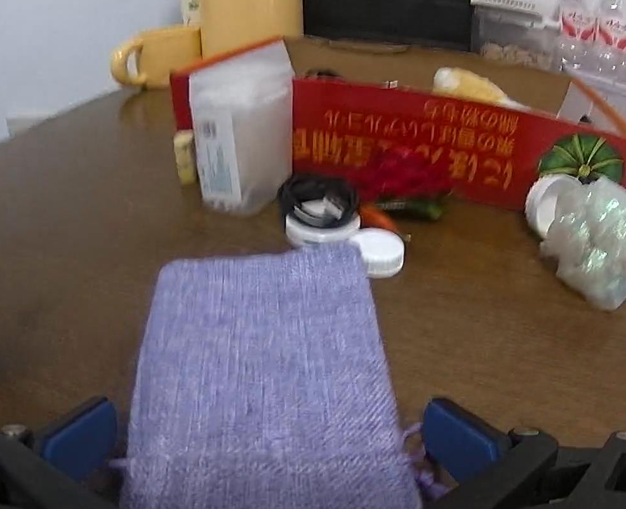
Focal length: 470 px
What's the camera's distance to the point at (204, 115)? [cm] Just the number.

24.9

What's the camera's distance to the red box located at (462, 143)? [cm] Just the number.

28.1

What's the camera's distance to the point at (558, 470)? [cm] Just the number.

7.8

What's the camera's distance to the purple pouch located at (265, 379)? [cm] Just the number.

16.9

